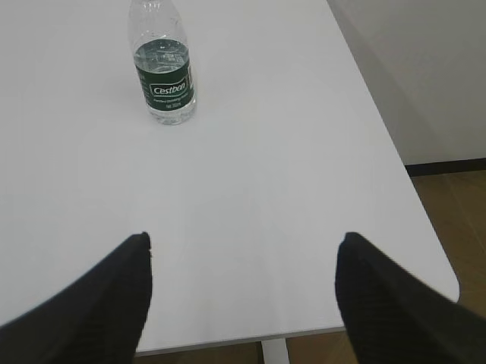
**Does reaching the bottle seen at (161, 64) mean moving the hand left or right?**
left

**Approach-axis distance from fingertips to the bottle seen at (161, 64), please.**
roughly 28 centimeters

